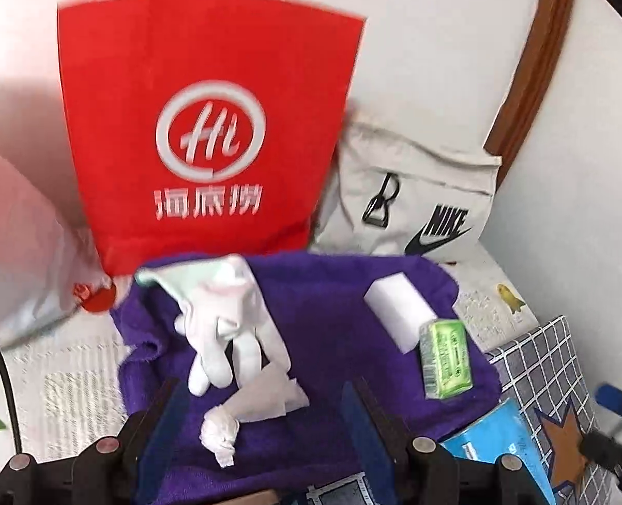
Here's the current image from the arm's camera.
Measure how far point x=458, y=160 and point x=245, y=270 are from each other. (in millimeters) The distance is about 324 mm.
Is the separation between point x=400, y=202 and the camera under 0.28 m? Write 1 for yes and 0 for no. 0
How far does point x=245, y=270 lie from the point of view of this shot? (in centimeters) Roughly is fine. Around 28 cm.
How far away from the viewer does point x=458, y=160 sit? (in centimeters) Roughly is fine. Roughly 39 cm.
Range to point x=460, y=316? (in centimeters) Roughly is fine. 40 cm, roughly.
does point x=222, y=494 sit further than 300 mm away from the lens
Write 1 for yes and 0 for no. 0
